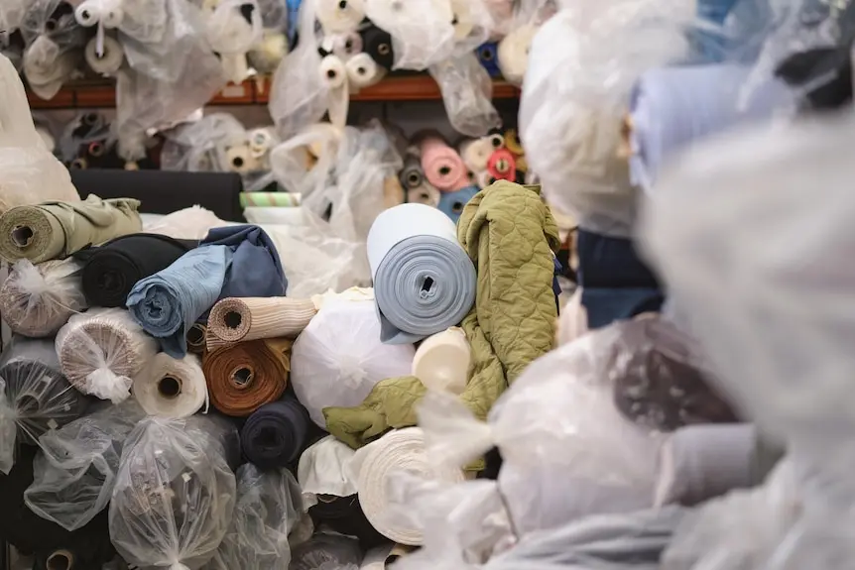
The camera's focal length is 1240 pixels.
The navy blue fabric roll at pixel (x=276, y=433) lies at roughly 10 ft from the camera.
The light blue fabric roll at pixel (x=419, y=273) appears at a camera distance of 10 ft.
The distance from the camera to the white fabric roll at pixel (x=343, y=358) is 10 ft.
The beige fabric roll at pixel (x=257, y=319) appears at a camera distance of 10 ft.
